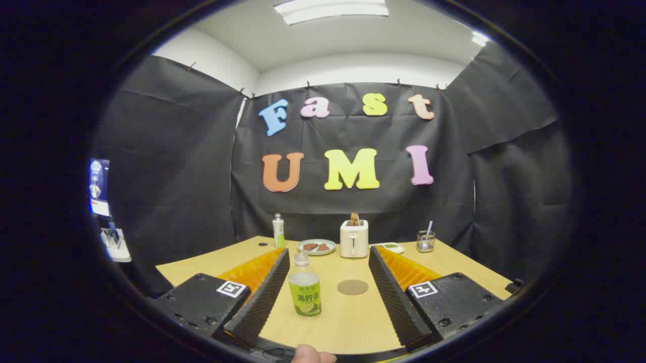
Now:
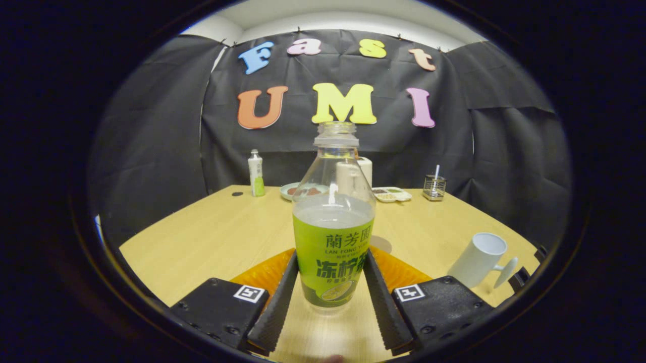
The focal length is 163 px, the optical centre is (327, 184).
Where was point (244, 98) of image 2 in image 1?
[267, 161]
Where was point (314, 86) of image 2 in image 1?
[325, 154]
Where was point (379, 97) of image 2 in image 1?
[382, 160]
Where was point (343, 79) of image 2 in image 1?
[350, 144]
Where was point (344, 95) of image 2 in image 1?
[351, 161]
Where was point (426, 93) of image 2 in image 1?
[424, 148]
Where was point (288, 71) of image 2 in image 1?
[303, 136]
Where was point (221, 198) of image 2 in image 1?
[249, 246]
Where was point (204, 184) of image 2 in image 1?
[233, 231]
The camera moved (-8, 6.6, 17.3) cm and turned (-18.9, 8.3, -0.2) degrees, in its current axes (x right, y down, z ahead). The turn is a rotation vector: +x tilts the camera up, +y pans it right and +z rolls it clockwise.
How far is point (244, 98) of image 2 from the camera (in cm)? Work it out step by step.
In image 1: (267, 161)
Lens distortion: too large to triangulate
Estimated depth: about 73.1 cm
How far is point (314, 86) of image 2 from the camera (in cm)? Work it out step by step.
In image 1: (325, 154)
Lens distortion: too large to triangulate
Estimated depth: about 74.0 cm
